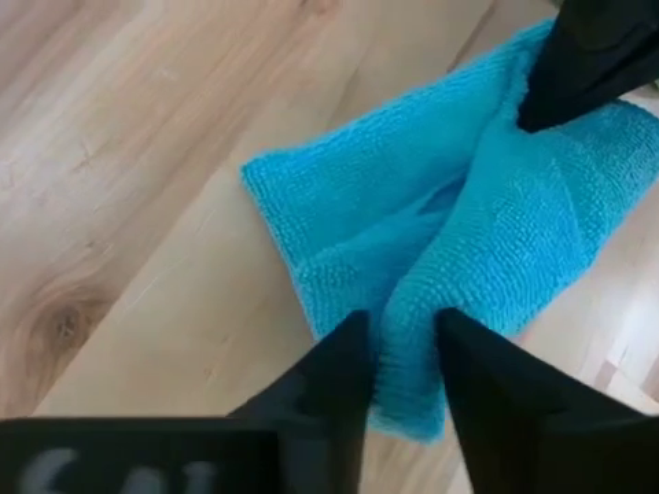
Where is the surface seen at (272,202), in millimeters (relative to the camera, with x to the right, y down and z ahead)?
(-18, -14, 143)

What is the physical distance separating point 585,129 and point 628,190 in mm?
23

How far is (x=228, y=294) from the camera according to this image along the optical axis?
142 millimetres

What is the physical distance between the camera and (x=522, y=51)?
0.498 feet

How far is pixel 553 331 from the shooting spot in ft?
0.60

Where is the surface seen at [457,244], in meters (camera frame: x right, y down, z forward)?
(0.034, 0.000, 0.116)

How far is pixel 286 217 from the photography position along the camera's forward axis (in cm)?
14.3

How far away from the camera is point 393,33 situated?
162mm

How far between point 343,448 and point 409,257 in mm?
78

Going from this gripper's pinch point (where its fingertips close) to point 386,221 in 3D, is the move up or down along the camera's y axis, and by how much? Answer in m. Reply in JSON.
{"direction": "up", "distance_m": 0.028}

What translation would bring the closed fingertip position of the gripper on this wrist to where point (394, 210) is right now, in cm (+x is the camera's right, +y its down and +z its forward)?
(0.4, -3.2, 3.8)

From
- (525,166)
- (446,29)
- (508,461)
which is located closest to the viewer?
(508,461)

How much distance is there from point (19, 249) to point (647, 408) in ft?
0.85

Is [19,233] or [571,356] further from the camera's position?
[571,356]

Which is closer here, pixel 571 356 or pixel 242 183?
pixel 242 183

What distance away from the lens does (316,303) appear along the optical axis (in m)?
0.13

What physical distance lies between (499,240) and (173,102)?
0.10 metres

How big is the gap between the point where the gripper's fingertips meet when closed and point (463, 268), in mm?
22

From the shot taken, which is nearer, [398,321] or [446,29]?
[398,321]

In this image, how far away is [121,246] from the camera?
13.3 centimetres

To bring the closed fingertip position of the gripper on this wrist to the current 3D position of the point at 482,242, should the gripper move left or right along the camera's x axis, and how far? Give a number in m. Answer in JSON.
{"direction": "right", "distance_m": 0.023}

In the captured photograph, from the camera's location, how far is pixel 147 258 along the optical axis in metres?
0.14

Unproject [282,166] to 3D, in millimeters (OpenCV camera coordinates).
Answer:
(-15, -26, 145)

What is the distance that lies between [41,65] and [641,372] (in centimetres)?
26.4

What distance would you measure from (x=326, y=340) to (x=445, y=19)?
142 millimetres

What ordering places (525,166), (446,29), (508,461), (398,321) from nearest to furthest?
(508,461) → (398,321) → (525,166) → (446,29)

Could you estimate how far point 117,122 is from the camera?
133mm
